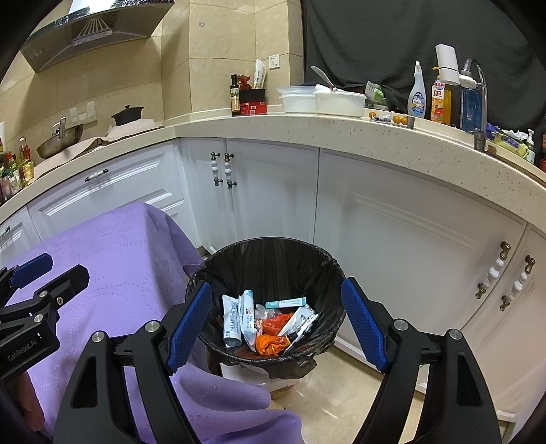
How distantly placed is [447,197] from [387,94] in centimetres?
65.6

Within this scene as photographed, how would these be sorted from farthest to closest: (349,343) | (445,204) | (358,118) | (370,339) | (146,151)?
(146,151) > (349,343) > (358,118) > (445,204) > (370,339)

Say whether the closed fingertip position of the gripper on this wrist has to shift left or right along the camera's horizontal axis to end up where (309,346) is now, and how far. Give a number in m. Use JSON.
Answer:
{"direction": "right", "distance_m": 0.042}

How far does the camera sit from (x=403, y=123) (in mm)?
608

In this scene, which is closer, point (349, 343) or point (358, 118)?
point (358, 118)

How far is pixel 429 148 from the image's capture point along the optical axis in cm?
22.1

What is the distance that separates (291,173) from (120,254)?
1.314ft

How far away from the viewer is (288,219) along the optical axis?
0.55 meters

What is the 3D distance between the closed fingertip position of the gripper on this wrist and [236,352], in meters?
0.24

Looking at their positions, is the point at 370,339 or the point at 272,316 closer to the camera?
the point at 370,339

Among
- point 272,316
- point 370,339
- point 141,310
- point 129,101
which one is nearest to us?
point 370,339

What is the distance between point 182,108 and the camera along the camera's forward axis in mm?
936

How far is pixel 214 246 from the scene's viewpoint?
1022 mm

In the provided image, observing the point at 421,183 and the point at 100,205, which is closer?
the point at 421,183

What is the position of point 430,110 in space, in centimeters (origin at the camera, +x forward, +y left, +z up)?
(57.6, -62.7, 48.9)

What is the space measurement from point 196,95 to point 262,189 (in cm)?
73.6

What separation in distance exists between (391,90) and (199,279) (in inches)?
37.08

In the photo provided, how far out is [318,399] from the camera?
1.917 ft

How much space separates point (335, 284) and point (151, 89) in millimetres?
1567

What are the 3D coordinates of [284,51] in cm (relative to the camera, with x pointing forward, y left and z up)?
(83.7, -4.1, 97.6)

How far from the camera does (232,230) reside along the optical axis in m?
0.80

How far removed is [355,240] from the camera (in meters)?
0.42

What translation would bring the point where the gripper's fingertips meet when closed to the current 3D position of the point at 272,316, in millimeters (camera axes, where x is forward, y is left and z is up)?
(290, 9, -148)

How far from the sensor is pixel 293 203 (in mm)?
515

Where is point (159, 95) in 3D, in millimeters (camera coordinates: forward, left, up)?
(1067, 812, 935)

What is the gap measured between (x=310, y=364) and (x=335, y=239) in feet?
0.97

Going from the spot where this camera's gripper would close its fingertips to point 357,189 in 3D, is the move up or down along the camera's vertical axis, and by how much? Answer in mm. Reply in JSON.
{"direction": "up", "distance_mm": 113}
